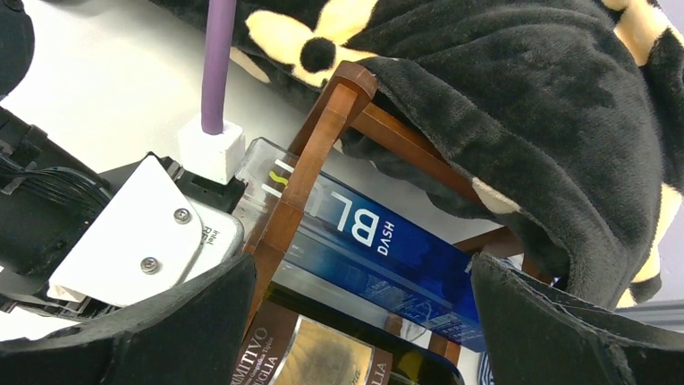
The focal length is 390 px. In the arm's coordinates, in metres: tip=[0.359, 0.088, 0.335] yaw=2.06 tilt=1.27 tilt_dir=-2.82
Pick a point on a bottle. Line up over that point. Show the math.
Bottle: at (323, 363)
Spot straight below the gripper: (272, 300)
Error right in the image ≈ 0.037 m
Error up in the image ≈ -0.040 m
Image right, in the arm's axes = (cos(yaw), sin(yaw)) = (cos(2.06), sin(2.06)) = (-0.470, 0.883)
Image up, in the arm's axes = (-sin(yaw), cos(yaw)) = (-0.883, -0.470)
Move = error right × image right + error up × image up = 0.037 × (-0.470, 0.883) + (-0.040) × (-0.883, -0.470) = (0.018, 0.051) m
New position = tip + move = (0.359, 0.088) + (0.018, 0.051) = (0.377, 0.139) m
Length of the move = √(0.018² + 0.051²) = 0.054 m
Already lined up (within 0.02 m)? 0.054 ≥ 0.02, so no
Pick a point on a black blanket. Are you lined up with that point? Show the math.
Black blanket: at (544, 87)
Spot straight below the gripper: (272, 300)
Error right in the image ≈ 0.127 m
Error up in the image ≈ 0.122 m
Image right, in the arm's axes = (cos(yaw), sin(yaw)) = (cos(2.06), sin(2.06)) = (-0.470, 0.883)
Image up, in the arm's axes = (-sin(yaw), cos(yaw)) = (-0.883, -0.470)
Move = error right × image right + error up × image up = 0.127 × (-0.470, 0.883) + 0.122 × (-0.883, -0.470) = (-0.167, 0.055) m
New position = tip + move = (0.359, 0.088) + (-0.167, 0.055) = (0.192, 0.143) m
Length of the move = √((-0.167)² + 0.055²) = 0.176 m
Lined up (within 0.02 m)? 0.176 ≥ 0.02, so no
